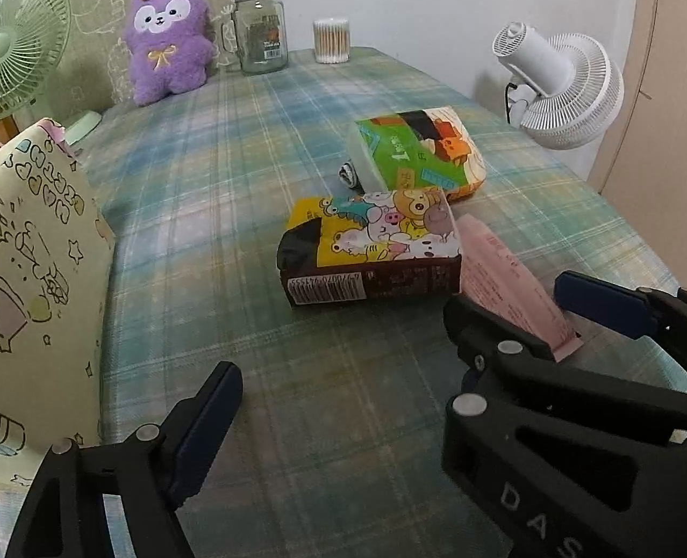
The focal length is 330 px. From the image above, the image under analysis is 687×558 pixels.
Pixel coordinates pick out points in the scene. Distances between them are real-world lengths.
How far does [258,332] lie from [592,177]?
1.296 m

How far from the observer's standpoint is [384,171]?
0.531 feet

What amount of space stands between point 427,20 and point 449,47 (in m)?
0.084

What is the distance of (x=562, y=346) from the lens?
4.61 inches

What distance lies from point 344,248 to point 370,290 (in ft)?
0.064

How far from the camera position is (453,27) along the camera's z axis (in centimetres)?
51.7

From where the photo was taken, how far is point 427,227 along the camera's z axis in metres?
0.131

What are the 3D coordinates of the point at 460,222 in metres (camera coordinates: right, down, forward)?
(0.063, -0.031, 0.170)

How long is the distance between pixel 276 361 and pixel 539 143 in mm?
689

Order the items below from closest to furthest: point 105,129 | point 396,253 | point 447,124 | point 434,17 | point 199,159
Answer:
1. point 396,253
2. point 447,124
3. point 199,159
4. point 105,129
5. point 434,17

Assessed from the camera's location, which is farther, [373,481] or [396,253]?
[396,253]

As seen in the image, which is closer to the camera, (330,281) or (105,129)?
(330,281)

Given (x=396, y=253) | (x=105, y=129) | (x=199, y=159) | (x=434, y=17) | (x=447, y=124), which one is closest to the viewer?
(x=396, y=253)

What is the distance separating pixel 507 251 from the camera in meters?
0.149

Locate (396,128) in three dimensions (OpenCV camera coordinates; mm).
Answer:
(29, -82, 166)

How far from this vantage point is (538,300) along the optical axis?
130mm

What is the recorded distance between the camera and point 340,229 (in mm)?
137

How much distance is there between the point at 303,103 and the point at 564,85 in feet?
1.729

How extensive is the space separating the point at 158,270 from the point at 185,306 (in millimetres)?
35

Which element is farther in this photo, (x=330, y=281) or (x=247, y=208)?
(x=247, y=208)

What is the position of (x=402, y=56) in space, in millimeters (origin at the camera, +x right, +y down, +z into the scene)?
(117, -451, 551)

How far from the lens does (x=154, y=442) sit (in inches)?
2.60

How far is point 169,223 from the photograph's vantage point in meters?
0.189
